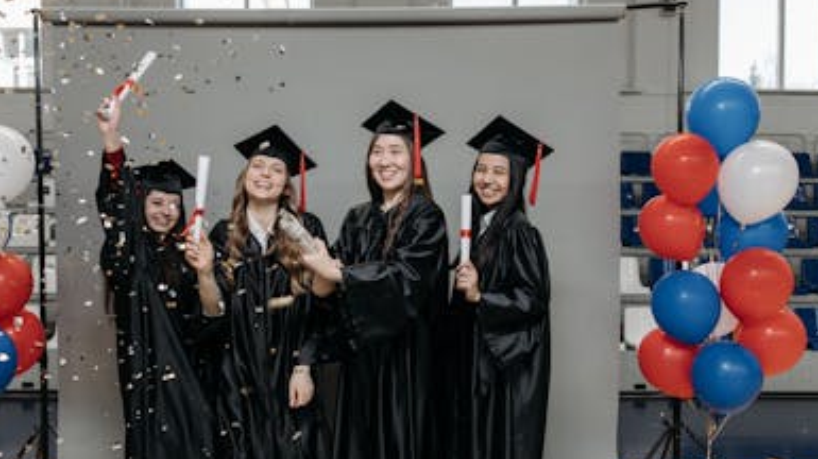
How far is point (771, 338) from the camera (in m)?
3.936
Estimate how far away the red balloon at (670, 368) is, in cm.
407.0
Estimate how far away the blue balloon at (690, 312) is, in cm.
387.3
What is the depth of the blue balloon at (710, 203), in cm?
405.5
